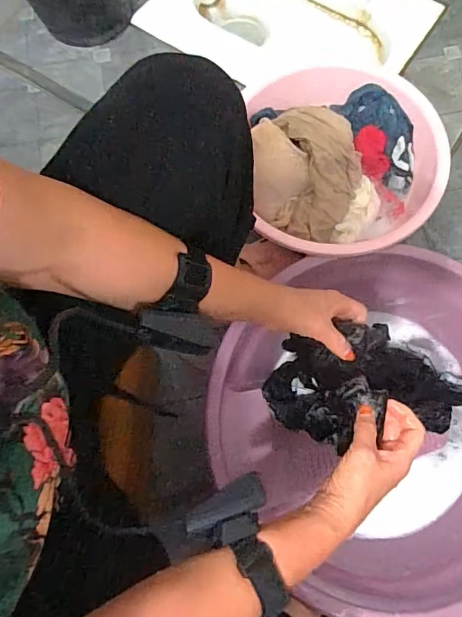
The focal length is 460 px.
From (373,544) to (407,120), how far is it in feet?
2.258

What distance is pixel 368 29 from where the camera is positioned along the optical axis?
3.168 feet

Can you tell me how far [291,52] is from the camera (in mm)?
1073

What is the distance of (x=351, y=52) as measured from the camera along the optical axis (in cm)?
100.9

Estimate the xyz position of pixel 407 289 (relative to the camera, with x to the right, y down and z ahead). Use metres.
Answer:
(0.291, -0.032, 0.712)

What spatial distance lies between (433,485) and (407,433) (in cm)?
33.3

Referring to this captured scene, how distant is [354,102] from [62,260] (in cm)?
61.2

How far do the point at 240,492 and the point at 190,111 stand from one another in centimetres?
35.5

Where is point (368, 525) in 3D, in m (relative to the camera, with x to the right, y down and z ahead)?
(0.220, 0.337, 0.714)

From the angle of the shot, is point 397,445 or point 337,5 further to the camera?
point 337,5

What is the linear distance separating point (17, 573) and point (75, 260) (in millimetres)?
209

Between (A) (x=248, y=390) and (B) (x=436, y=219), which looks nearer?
(A) (x=248, y=390)

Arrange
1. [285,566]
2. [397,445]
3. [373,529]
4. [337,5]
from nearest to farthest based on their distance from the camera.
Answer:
[285,566] → [397,445] → [373,529] → [337,5]

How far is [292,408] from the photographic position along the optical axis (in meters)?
0.613

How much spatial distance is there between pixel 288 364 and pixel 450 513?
33.9 centimetres

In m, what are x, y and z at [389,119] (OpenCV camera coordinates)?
(0.278, -0.330, 0.742)

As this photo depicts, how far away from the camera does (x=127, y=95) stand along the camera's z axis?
0.434 metres

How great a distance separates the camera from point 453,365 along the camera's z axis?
74.2cm

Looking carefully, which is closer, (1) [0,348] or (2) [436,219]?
(1) [0,348]

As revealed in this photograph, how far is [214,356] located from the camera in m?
0.658

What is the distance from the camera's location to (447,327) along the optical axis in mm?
724

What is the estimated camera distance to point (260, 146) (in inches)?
25.61

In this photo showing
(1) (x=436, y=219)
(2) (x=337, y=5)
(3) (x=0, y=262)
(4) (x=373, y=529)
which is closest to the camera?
(3) (x=0, y=262)
